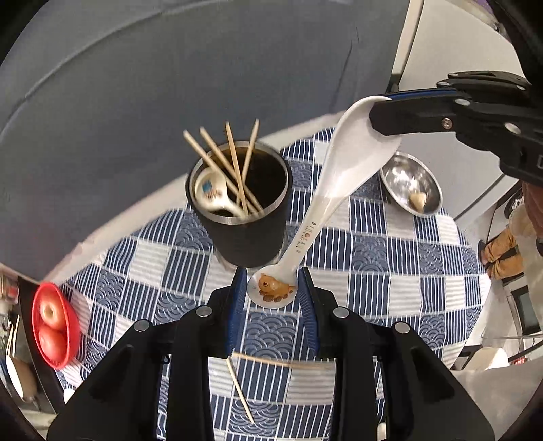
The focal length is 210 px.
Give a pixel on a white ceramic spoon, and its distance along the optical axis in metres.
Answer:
[334, 189], 0.106 metres

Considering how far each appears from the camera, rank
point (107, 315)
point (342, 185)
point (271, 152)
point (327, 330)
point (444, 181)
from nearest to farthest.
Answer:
point (327, 330) < point (342, 185) < point (271, 152) < point (107, 315) < point (444, 181)

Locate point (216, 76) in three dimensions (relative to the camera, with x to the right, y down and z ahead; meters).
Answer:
(-0.082, -0.221, 0.255)

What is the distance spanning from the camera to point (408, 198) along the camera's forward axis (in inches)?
15.12

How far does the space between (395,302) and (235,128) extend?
430 millimetres

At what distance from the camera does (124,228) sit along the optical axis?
1.135 feet

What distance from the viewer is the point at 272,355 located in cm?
25.7

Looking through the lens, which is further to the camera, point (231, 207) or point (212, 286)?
point (212, 286)

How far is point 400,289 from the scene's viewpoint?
0.973 feet

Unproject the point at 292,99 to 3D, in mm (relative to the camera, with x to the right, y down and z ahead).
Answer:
(47, -252, 380)

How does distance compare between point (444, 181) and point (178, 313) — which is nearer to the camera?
point (178, 313)

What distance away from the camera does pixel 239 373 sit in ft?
0.796

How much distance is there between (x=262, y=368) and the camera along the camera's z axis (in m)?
0.248

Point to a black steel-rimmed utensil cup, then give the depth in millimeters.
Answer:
[244,240], 206 millimeters

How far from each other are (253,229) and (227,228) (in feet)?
0.076

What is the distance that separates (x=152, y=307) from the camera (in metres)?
0.281

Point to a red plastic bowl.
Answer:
(52,326)

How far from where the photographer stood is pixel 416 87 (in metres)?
0.444

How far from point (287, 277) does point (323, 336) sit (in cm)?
5.4

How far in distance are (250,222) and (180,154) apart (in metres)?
0.254
